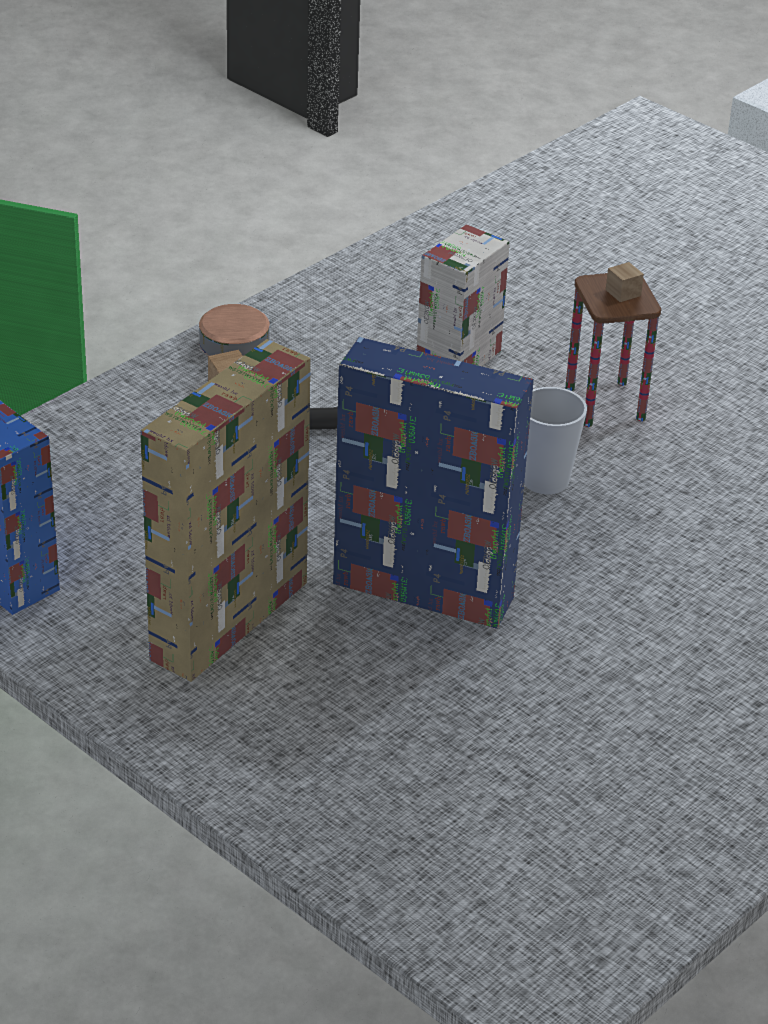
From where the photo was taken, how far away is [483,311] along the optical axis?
2681mm

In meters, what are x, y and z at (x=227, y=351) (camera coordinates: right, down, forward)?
(-0.188, -0.192, 2.709)

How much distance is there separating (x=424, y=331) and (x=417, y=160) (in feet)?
6.904

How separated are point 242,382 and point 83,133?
2720mm

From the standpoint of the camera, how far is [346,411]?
88.97 inches

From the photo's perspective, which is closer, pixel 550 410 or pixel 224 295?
pixel 550 410

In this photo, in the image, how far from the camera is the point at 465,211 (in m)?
3.024

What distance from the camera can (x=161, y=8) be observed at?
17.234ft

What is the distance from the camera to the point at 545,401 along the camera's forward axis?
2.533 m

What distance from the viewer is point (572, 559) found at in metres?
2.450

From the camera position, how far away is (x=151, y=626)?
226.6cm

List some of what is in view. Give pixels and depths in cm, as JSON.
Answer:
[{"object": "can", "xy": [232, 329], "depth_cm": 271.8}]

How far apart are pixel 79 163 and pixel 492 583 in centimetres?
259.0

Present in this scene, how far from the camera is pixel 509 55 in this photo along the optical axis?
16.815 ft

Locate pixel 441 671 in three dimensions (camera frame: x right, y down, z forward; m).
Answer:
(0.059, 0.162, 2.301)

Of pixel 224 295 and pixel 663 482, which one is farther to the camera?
pixel 224 295

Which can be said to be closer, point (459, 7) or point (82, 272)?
point (82, 272)

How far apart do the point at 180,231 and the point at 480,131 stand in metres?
0.757
